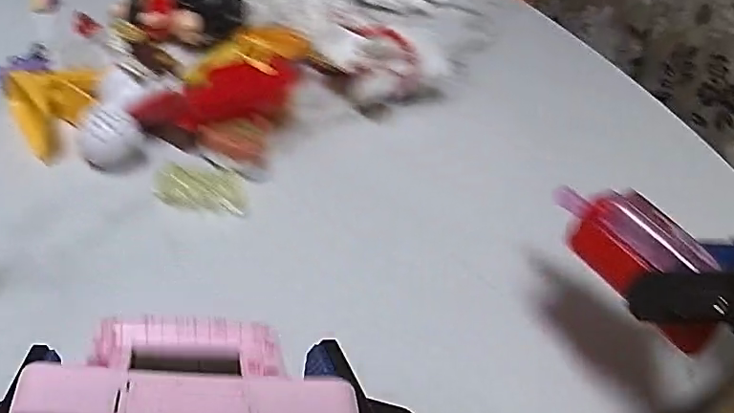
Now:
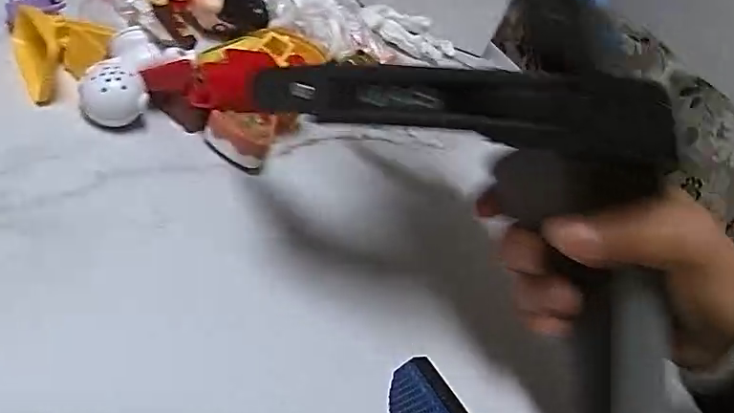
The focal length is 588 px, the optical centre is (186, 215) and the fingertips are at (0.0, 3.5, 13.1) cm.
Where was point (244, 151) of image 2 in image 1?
[241, 160]
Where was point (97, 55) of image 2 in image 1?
[87, 104]
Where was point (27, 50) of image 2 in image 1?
[24, 111]
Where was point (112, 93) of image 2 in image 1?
[107, 138]
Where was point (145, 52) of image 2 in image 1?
[130, 92]
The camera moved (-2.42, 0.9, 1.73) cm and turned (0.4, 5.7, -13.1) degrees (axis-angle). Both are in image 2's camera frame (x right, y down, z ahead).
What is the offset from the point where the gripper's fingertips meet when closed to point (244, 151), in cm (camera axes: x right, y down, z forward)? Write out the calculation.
Same point in image 1: (241, 160)
Lens distortion: small
With the camera's turn undone = (241, 160) rotated by (-0.4, -5.7, 13.1) degrees = (193, 172)
Shift in x = 193 − 244 = -51 px
Pixels from centre = 193 − 186 = 7 px
Depth = (focal length × move right − pixels from centre × move ahead) ÷ shift = (588 × (-2.42) − 7 × 1.73) ÷ (-51) = (-1422.96 − 12.11) ÷ (-51) = -1435.07 ÷ (-51) = 28.1 cm
Right of the camera = (x − centre x) × depth ÷ focal length = (244 − 186) × 28.1 ÷ 588 = 2.8 cm
Down from the camera = (y − centre y) × depth ÷ focal length = (151 − 215) × 28.1 ÷ 588 = -3.1 cm
Offset = (right, down, depth) − fingertips = (2.8, -3.1, 28.1) − (0.0, 3.5, 13.1) = (2.8, -6.6, 15.0) cm
Would closing now pinch that exact spot? no
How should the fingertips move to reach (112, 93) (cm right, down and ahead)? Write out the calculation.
Same point in image 1: (107, 138)
Lens distortion: small
With the camera's turn undone = (107, 138) rotated by (-0.4, -5.7, 13.1) degrees = (67, 118)
Shift in x = 67 − 112 = -45 px
Pixels from centre = 67 − 186 = -119 px
Depth = (focal length × move right − pixels from centre × move ahead) ÷ shift = (588 × (-2.42) − (-119) × 1.73) ÷ (-45) = (-1422.96 − (-205.87)) ÷ (-45) = -1217.09 ÷ (-45) = 27.0 cm
Right of the camera ≈ -3.5 cm
Down from the camera ≈ -5.7 cm
Offset = (right, down, depth) − fingertips = (-3.5, -5.7, 27.0) − (0.0, 3.5, 13.1) = (-3.5, -9.2, 13.9) cm
Would closing now pinch that exact spot? no
